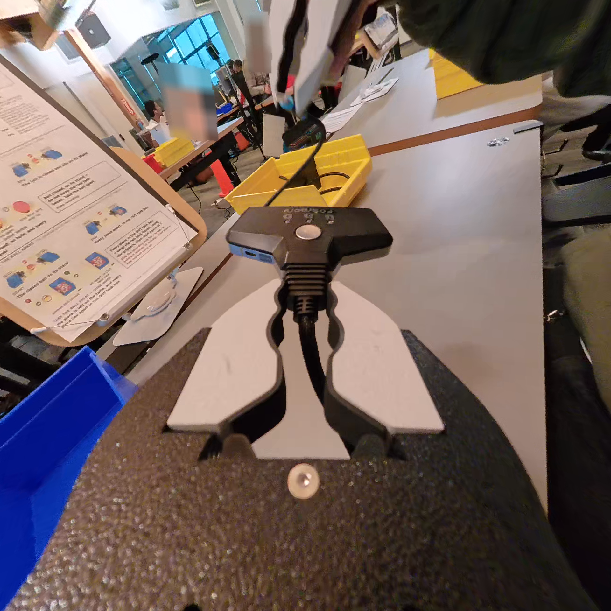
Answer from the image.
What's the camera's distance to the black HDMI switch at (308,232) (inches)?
5.9

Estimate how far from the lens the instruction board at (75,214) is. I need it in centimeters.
43.9

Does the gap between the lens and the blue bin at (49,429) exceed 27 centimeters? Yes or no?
Yes.

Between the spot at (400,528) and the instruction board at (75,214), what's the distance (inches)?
23.7

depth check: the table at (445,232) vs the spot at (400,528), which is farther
table at (445,232)

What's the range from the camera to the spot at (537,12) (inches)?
9.2

